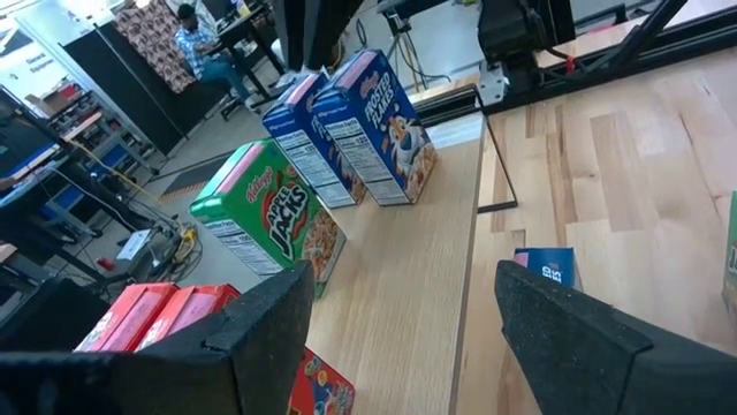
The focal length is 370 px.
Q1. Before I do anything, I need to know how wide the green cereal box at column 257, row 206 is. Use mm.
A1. 79

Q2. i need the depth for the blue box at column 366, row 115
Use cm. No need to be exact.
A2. 31

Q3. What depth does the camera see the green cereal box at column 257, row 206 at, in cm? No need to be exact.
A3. 28

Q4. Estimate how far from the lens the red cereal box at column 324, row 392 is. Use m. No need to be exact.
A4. 0.21

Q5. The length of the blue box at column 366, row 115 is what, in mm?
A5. 134

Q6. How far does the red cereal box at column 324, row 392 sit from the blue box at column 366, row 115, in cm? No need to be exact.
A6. 21

